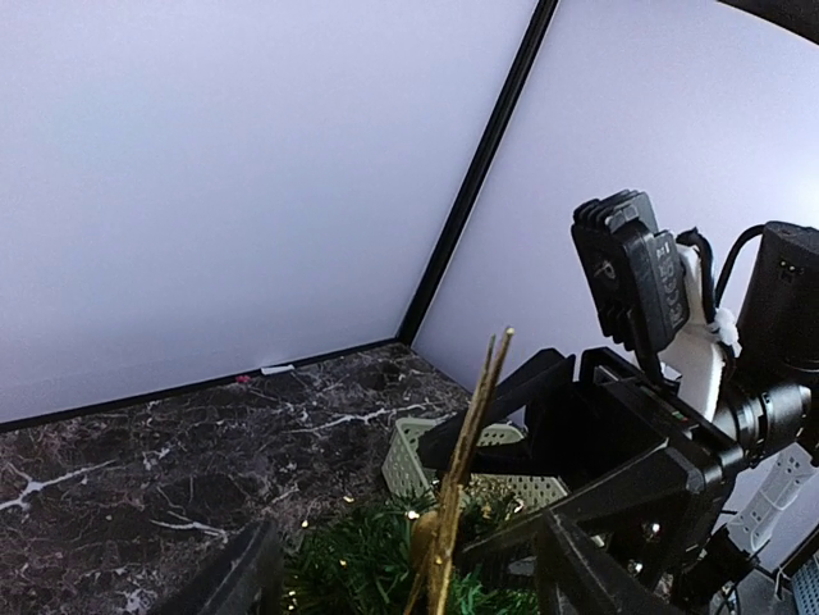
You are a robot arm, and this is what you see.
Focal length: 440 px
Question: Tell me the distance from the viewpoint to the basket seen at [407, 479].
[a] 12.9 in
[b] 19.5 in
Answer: [b]

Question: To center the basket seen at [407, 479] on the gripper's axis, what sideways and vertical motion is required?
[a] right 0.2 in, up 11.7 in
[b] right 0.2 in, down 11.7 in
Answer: [b]

